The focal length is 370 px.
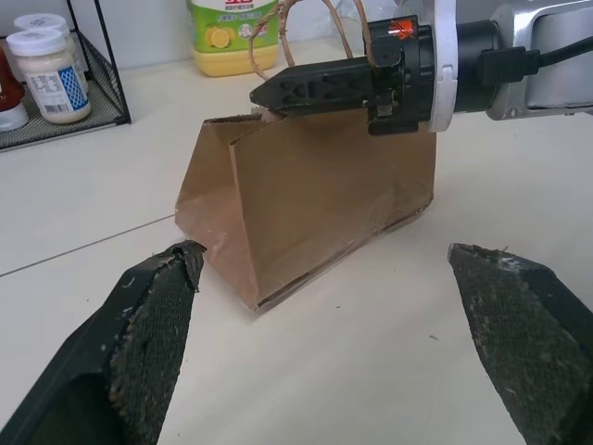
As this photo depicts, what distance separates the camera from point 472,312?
90 millimetres

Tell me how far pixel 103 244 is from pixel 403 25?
28.1 cm

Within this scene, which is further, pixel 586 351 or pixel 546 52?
pixel 546 52

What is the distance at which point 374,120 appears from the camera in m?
0.20

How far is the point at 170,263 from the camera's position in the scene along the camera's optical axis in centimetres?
8.3

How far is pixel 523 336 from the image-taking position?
0.07 m

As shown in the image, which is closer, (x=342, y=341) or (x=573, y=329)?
(x=573, y=329)

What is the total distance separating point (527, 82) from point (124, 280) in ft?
0.67

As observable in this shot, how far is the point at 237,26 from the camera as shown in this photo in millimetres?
541

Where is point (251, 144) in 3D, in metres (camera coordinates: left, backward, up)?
(0.025, -0.207, 0.046)

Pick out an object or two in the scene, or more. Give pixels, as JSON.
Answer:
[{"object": "brown paper bag", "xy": [316, 203]}]

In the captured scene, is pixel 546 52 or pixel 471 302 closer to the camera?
pixel 471 302

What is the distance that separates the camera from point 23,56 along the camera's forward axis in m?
0.41

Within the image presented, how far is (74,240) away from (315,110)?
0.795ft

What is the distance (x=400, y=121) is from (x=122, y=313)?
0.18 metres

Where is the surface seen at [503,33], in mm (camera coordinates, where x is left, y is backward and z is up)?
(-104, -180, 95)

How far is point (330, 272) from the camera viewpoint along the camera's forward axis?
29.7 cm

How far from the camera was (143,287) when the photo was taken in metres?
0.07
